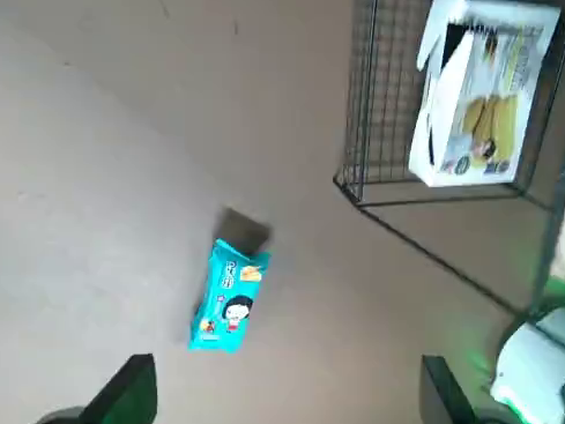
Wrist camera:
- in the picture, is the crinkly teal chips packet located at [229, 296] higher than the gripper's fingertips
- Yes.
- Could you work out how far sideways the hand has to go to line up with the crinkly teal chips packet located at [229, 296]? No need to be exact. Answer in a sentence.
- The lateral move that lines the hand up with the crinkly teal chips packet located at [229, 296] is 7 cm to the left.
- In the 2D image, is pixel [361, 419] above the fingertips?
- No.
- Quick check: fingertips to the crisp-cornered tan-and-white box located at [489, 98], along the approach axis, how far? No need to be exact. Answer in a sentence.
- In the gripper's forward direction, the gap from the tips to the crisp-cornered tan-and-white box located at [489, 98] measures 23 cm.
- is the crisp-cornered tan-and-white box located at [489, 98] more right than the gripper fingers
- Yes.
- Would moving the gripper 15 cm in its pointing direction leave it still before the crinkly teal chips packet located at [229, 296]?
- Yes.
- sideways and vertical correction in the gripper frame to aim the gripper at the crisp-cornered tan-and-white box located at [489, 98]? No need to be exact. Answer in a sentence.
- The gripper should go 15 cm to the right and 12 cm up.
